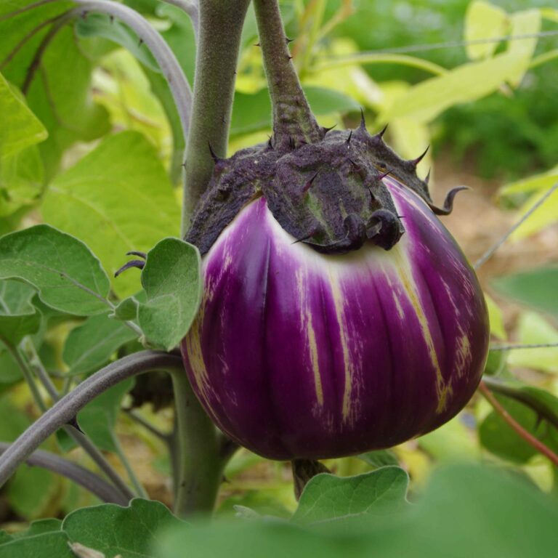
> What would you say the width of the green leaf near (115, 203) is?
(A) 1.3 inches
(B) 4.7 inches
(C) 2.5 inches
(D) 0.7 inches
C
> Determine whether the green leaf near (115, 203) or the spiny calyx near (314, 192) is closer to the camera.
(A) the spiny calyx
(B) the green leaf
A
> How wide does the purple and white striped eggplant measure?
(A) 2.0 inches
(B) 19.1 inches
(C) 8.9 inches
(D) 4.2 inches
D
